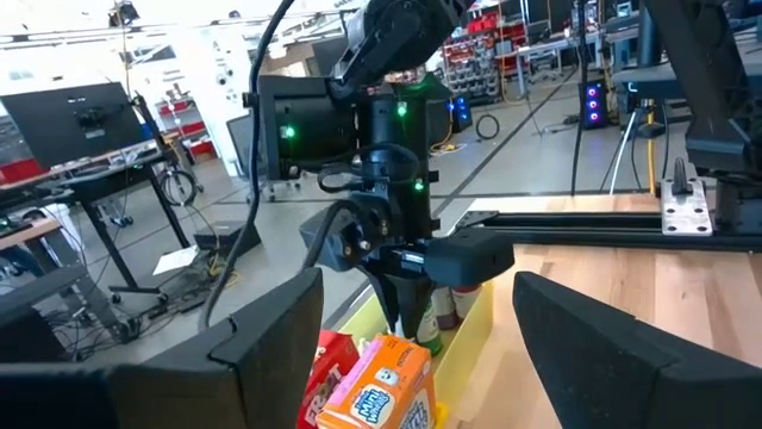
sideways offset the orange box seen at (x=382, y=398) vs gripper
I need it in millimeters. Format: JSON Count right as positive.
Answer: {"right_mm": -11}
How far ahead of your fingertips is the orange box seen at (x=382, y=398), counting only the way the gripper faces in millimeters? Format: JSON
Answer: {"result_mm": 79}
